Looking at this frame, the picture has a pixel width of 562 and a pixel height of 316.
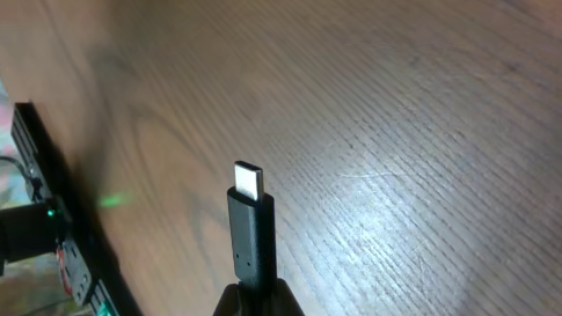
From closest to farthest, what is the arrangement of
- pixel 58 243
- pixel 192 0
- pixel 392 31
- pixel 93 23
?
1. pixel 392 31
2. pixel 192 0
3. pixel 93 23
4. pixel 58 243

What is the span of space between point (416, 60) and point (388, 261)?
0.100m

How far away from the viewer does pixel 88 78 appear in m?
0.389

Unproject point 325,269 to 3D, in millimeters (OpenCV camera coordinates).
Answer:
(26, 66, 223)

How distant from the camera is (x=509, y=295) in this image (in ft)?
0.544

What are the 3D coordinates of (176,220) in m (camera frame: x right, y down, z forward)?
(-0.089, 0.054, 0.314)

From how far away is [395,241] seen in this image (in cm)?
19.5

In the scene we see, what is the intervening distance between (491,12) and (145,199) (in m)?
0.295

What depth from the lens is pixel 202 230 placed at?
0.293m

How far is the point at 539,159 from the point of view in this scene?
155 mm

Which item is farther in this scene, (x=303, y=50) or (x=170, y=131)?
(x=170, y=131)

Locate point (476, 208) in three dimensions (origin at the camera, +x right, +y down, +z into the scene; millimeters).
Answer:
(85, 22, 171)

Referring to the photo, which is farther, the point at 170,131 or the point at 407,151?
the point at 170,131

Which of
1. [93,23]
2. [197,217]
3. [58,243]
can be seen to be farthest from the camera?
[58,243]

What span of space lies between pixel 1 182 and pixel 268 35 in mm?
1162

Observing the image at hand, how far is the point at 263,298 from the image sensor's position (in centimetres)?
8.4

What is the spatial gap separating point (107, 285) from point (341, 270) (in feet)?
0.936

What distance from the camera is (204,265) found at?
29.5cm

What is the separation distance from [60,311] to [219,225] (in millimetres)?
1561

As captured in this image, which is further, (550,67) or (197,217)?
(197,217)

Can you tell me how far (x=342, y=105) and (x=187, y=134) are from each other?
5.39 inches

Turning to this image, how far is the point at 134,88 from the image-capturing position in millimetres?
333

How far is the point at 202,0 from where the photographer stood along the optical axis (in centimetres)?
26.5
